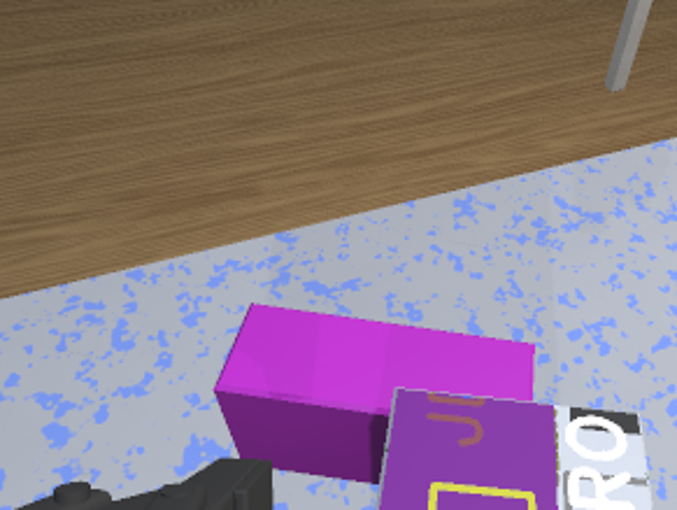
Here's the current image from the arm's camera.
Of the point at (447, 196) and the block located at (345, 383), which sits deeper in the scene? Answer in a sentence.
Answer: From the camera's viewpoint, the farther of the point at (447, 196) and the block located at (345, 383) is the point at (447, 196).
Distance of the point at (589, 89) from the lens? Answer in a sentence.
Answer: From the viewpoint of this photo, the point at (589, 89) is 66.8 inches away.
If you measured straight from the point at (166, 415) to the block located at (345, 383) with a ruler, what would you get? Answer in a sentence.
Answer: Measured point to point, the point at (166, 415) and the block located at (345, 383) are 3.2 inches apart.
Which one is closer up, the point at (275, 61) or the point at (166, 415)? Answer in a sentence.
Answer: Of the point at (166, 415) and the point at (275, 61), the one nearer the lens is the point at (166, 415).
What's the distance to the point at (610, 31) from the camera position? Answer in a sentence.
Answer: Relative to the camera, the point at (610, 31) sits at a depth of 75.9 inches.
